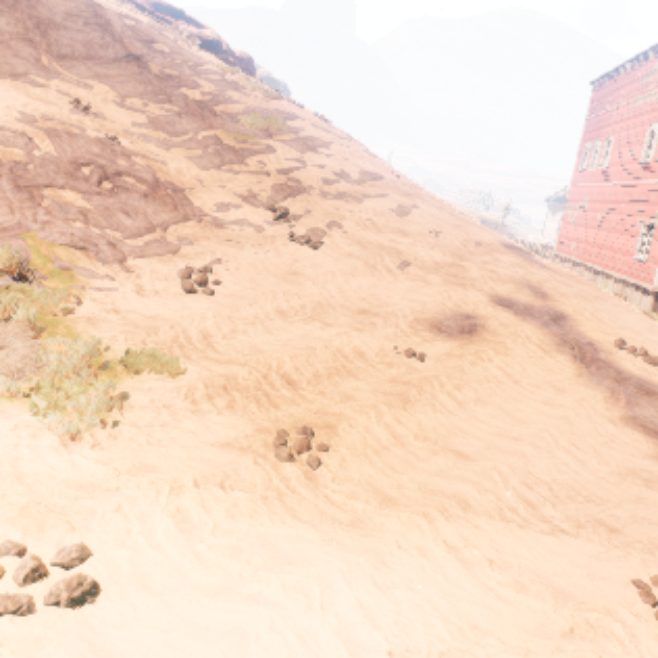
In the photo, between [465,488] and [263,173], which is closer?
[465,488]

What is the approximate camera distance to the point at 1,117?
1040 cm

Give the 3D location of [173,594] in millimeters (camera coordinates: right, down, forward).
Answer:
(-892, 1462, 3970)

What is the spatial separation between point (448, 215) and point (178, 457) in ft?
37.4

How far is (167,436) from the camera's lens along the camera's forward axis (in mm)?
5923

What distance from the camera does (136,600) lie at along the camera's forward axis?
3.82 m

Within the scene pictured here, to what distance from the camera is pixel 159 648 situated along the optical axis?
3543mm

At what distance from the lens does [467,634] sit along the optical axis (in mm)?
4270

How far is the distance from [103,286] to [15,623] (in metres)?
5.98

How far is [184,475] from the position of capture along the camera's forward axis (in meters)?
5.26

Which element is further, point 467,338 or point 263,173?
point 263,173

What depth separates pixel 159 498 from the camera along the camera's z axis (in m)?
4.91

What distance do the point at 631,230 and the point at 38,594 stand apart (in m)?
29.2

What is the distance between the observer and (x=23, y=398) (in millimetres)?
5936

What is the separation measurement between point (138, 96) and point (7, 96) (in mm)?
3751

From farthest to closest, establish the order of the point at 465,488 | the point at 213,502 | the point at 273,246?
the point at 273,246 > the point at 465,488 > the point at 213,502

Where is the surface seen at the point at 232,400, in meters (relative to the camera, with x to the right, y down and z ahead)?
(-1.01, 0.68, 6.92)

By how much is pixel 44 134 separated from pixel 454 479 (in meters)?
8.61

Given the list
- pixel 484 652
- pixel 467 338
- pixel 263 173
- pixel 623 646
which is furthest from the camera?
pixel 263 173

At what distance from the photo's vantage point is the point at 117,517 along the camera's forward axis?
455 cm

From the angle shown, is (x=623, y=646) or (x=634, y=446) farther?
(x=634, y=446)

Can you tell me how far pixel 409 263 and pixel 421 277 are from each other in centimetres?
54

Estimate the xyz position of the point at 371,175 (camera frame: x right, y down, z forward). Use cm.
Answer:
(100, -377, 1580)
